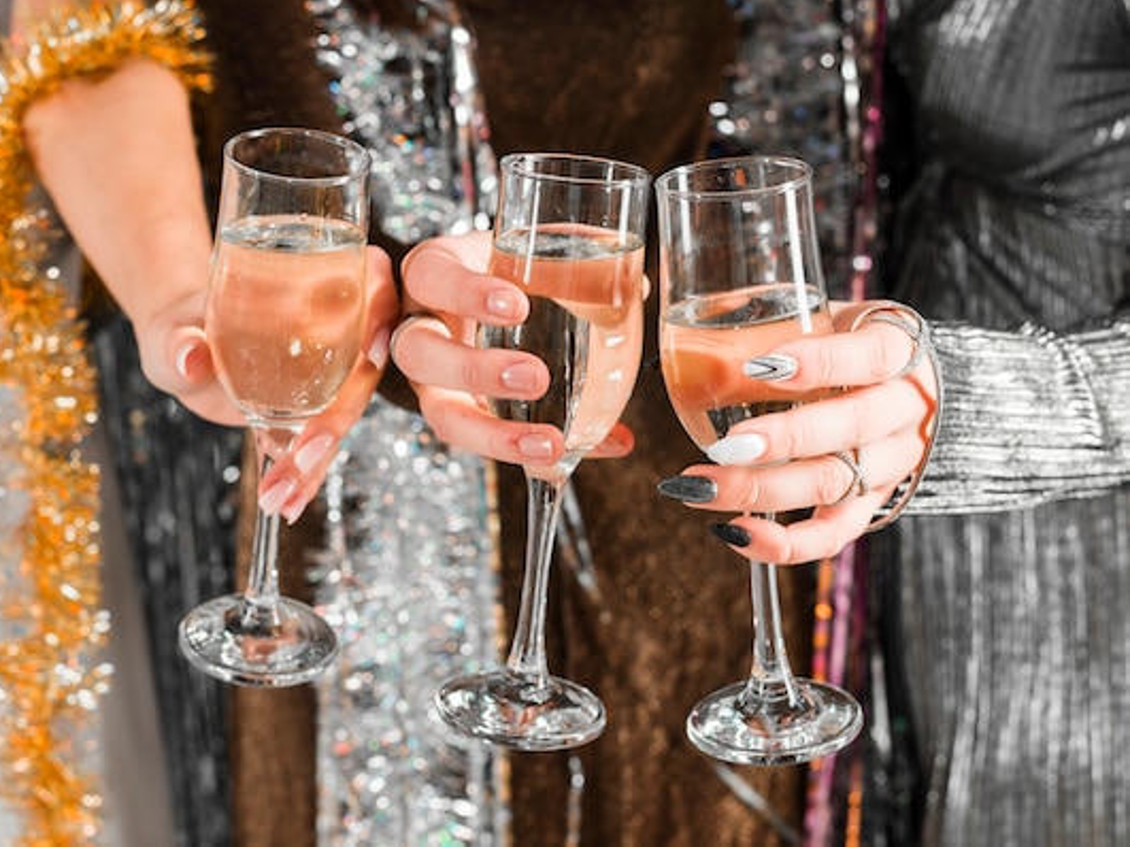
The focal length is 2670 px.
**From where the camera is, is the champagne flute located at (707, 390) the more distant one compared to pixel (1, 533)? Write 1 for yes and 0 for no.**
0

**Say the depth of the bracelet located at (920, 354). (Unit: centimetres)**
The depth of the bracelet located at (920, 354) is 88.1 centimetres.

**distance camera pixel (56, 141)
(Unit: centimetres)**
In camera coordinates, pixel (56, 141) has a depth of 111.5 centimetres.

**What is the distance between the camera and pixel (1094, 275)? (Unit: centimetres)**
The distance between the lens and pixel (1094, 275) is 111.6 centimetres.

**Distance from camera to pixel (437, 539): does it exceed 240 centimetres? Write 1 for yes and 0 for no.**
0

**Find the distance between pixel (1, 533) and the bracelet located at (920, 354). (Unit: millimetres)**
In the real scene, pixel (1, 533) and the bracelet located at (920, 354) are separated by 464 millimetres, point to point.

